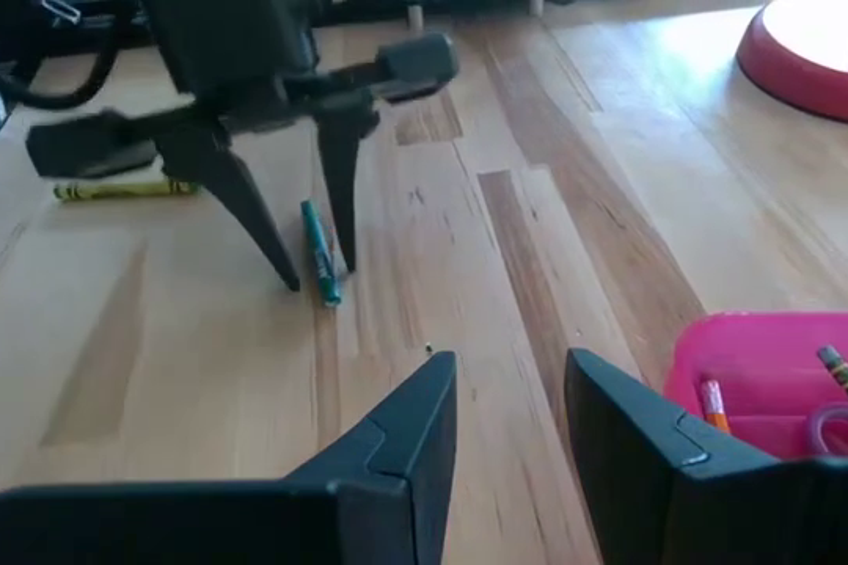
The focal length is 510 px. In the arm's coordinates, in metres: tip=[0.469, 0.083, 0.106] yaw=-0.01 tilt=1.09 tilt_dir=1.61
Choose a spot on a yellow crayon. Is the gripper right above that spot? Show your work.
Yellow crayon: pixel (121, 190)
Spot straight below the gripper: (514, 525)
Gap right in the image ≈ -0.223 m
Gap up in the image ≈ 0.184 m
Image right, in the arm's axes = (cos(yaw), sin(yaw)) = (cos(-0.01), sin(-0.01)) = (1.000, -0.010)
Image up, in the arm's axes = (-sin(yaw), cos(yaw)) = (0.010, 1.000)
Move = gap right × image right + gap up × image up = -0.223 × (1.000, -0.010) + 0.184 × (0.010, 1.000) = (-0.221, 0.186) m
Target = tip + move = (0.469, 0.083) + (-0.221, 0.186) = (0.248, 0.269) m
Length of the move = √((-0.221)² + 0.186²) = 0.289 m
Lined up (within 0.02 m)? 0.289 ≥ 0.02, so no
